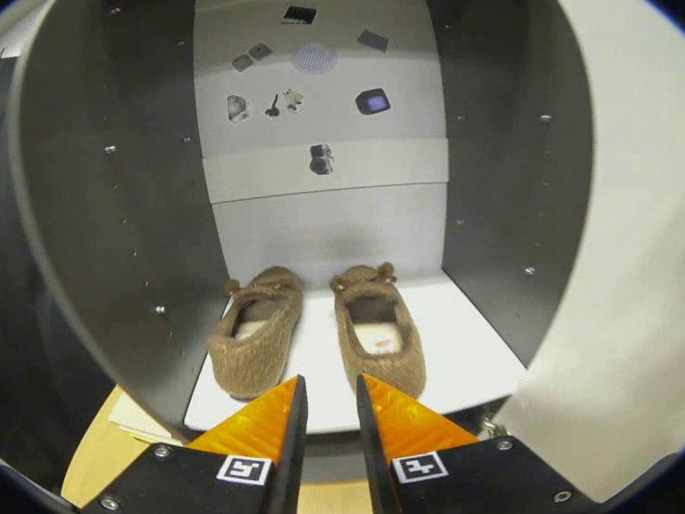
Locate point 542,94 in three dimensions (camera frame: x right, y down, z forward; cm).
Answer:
(16.8, -15.2, 17.6)

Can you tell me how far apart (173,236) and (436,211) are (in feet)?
1.163

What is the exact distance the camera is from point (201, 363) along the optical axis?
298mm

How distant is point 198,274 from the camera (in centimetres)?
33.6

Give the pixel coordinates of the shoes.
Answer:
[355,352]

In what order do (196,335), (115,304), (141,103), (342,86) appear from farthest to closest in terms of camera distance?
(342,86), (196,335), (141,103), (115,304)

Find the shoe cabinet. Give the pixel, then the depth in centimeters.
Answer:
(114, 213), 18.3 centimeters

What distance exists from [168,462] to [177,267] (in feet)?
0.850

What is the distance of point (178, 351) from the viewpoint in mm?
254

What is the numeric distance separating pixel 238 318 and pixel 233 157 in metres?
0.244

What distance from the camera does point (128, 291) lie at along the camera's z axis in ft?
0.635

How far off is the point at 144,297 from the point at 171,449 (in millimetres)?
190

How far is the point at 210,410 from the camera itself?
0.241 m

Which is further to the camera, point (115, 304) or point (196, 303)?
point (196, 303)

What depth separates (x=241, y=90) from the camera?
333 millimetres

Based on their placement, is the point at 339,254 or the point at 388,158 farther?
the point at 339,254

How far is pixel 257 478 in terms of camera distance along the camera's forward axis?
60 mm

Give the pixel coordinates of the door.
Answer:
(645, 261)

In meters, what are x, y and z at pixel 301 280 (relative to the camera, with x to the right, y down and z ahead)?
(-0.064, 0.043, 0.473)

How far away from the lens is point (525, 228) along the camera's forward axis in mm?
253
